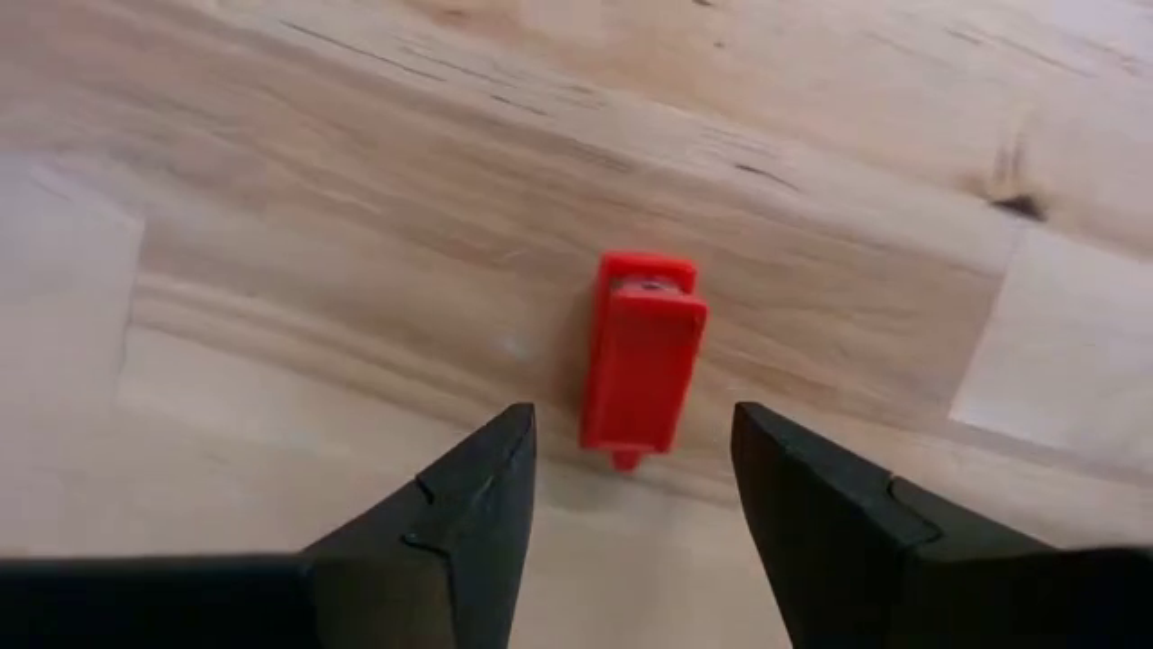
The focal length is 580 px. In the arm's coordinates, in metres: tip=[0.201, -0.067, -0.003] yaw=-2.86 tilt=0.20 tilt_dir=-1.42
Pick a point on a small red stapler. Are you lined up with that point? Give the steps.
Small red stapler: pixel (640, 352)
Spot straight below the gripper: (641, 409)
Error right in the picture ≈ -0.001 m
Error up in the picture ≈ 0.012 m
Picture right, in the arm's axes = (cos(yaw), sin(yaw)) = (cos(-2.86), sin(-2.86)) = (-0.961, -0.278)
Picture up, in the arm's axes = (-sin(yaw), cos(yaw)) = (0.278, -0.961)
Move = error right × picture right + error up × picture up = -0.001 × (-0.961, -0.278) + 0.012 × (0.278, -0.961) = (0.004, -0.011) m
New position = tip + move = (0.201, -0.067) + (0.004, -0.011) = (0.205, -0.078) m
Length of the move = √(0.004² + (-0.011)²) = 0.012 m
Lined up (within 0.02 m)? 0.012 < 0.02, so yes
